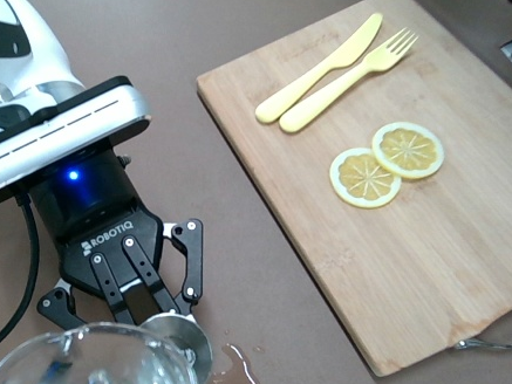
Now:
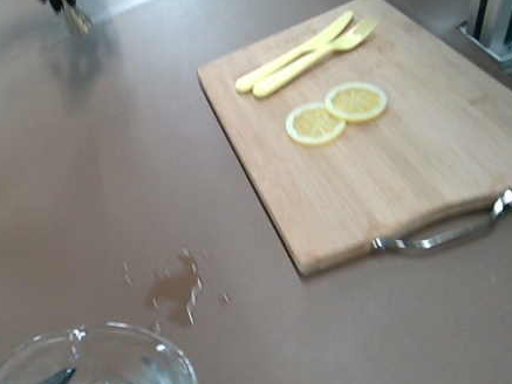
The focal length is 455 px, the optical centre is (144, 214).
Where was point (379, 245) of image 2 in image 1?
[461, 345]
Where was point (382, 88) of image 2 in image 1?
[433, 131]
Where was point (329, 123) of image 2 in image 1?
[382, 179]
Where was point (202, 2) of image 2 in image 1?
out of view
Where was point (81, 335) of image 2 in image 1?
moved
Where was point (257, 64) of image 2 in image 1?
[274, 80]
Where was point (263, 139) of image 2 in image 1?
[304, 195]
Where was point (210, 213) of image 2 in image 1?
[251, 290]
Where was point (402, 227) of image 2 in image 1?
[486, 325]
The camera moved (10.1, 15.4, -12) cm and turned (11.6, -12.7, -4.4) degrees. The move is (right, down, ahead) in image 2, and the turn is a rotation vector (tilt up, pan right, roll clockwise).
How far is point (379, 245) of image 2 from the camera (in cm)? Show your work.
In image 1: (461, 345)
Lens distortion: small
Without the rotation = (461, 345) rotated by (-11.6, 12.7, 4.4) degrees = (671, 536)
Parallax in x = 671 − 379 = 292 px
Pixels from centre = 671 − 144 = 527 px
Depth = (focal length × move right − pixels from centre × move ahead) ÷ parallax = (455 × 10.1 − 527 × (-12)) ÷ 292 = (4595.5 − (-6324)) ÷ 292 = 10919.5 ÷ 292 = 37.4 cm
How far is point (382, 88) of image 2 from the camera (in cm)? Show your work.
In image 1: (433, 131)
Lens distortion: small
Without the rotation = (433, 131) rotated by (-11.6, 12.7, 4.4) degrees = (599, 248)
Parallax in x = 599 − 382 = 217 px
Pixels from centre = 599 − 144 = 455 px
Depth = (focal length × move right − pixels from centre × move ahead) ÷ parallax = (455 × 10.1 − 455 × (-12)) ÷ 217 = (4595.5 − (-5460)) ÷ 217 = 10055.5 ÷ 217 = 46.3 cm
